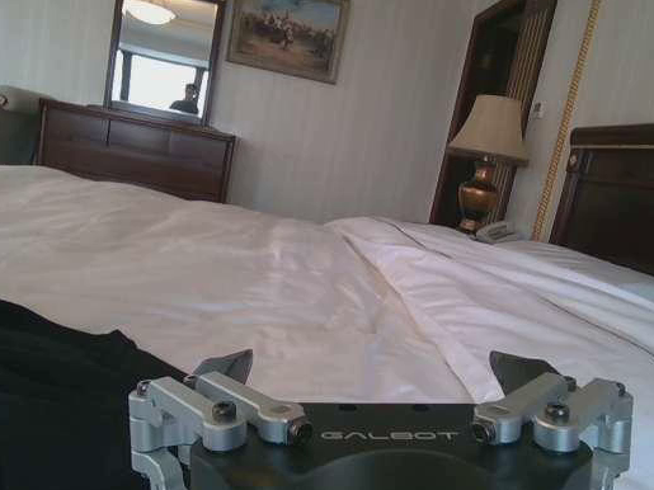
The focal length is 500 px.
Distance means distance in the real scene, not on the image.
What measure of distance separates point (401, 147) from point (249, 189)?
1.178 metres

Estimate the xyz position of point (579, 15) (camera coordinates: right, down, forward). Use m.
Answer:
(1.196, -1.088, 2.283)

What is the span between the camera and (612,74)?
1978 mm

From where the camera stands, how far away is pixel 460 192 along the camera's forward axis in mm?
2582

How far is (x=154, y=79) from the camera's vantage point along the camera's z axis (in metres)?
3.426

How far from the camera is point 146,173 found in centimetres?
311.3

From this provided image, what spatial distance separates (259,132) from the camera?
359.4 centimetres

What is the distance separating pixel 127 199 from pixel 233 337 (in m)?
0.865

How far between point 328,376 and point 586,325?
12.55 inches

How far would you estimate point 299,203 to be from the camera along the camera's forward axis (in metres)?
3.719

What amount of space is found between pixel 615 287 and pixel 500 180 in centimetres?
196.6

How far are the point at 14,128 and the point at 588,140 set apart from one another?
3036mm

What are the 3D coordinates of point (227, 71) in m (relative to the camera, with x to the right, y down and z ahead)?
(-0.689, -1.212, 3.489)

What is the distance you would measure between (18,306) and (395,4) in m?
3.588

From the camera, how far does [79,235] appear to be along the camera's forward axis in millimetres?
909

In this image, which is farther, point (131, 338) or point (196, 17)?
point (196, 17)

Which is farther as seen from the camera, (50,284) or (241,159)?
(241,159)

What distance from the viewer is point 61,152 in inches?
119.55

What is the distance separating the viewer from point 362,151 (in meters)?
3.701

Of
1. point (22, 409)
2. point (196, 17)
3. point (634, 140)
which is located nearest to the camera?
point (22, 409)

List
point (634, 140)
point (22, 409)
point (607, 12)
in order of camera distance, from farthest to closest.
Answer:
point (607, 12) → point (634, 140) → point (22, 409)

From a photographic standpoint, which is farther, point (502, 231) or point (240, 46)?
point (240, 46)

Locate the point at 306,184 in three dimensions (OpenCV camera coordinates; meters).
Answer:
(-0.148, -0.449, 3.701)
